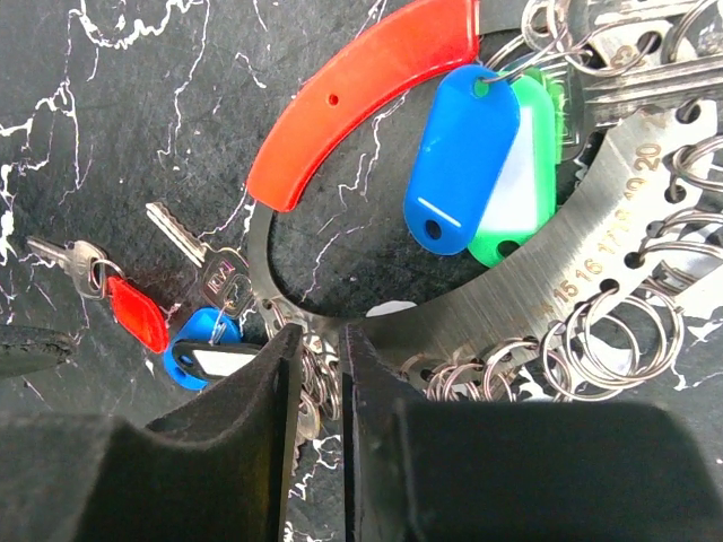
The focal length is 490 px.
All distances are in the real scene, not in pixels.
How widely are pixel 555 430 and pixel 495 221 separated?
96 mm

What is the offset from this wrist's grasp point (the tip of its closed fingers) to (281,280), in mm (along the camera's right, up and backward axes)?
(-13, 16, -15)

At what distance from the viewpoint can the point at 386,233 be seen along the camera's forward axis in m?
0.142

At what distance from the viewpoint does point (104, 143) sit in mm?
178

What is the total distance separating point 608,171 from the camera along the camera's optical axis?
0.369ft

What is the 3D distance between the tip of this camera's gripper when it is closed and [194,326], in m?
0.061

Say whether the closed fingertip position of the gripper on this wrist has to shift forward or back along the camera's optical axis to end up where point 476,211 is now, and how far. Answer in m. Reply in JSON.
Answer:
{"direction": "back", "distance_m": 0.027}

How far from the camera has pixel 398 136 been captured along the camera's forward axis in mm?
131

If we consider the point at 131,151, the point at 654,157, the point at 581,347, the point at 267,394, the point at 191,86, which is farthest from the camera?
the point at 131,151

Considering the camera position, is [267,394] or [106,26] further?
[106,26]

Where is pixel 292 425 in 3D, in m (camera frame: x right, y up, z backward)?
(-0.017, -0.036, -0.115)

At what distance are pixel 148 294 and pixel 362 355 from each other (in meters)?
0.121

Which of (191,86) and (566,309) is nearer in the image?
(566,309)

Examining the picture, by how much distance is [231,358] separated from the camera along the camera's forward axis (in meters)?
0.179

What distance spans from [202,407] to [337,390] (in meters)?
0.090

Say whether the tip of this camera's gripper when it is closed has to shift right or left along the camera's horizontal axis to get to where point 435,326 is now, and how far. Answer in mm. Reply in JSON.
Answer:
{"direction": "right", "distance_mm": 35}

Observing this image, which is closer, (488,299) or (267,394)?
(267,394)

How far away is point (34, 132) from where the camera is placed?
0.192m

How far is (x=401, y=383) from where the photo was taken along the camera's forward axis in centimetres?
9.7

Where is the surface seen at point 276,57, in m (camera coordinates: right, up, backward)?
(-0.024, 0.060, -0.137)

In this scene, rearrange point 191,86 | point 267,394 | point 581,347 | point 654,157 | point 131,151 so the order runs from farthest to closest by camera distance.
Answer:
point 131,151 > point 191,86 > point 581,347 > point 654,157 > point 267,394

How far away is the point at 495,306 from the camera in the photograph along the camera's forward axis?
0.136 meters

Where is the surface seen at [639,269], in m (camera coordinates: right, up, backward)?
(0.066, 0.000, -0.117)

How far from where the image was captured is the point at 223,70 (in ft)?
0.479

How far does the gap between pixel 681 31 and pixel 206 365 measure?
173 millimetres

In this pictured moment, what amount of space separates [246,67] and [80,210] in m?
0.104
